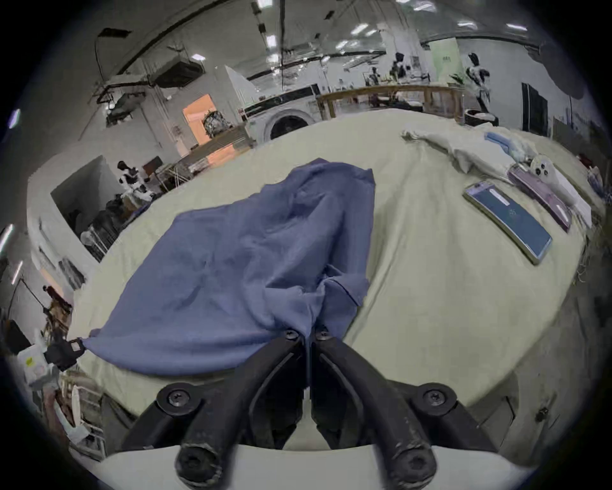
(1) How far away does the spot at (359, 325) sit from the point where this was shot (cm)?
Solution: 13.8 cm
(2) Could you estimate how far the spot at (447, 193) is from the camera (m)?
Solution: 0.203 m
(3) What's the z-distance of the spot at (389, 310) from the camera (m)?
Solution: 0.139 m
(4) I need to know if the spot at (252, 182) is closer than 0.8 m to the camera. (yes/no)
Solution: yes
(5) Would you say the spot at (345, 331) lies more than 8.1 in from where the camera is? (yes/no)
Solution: no
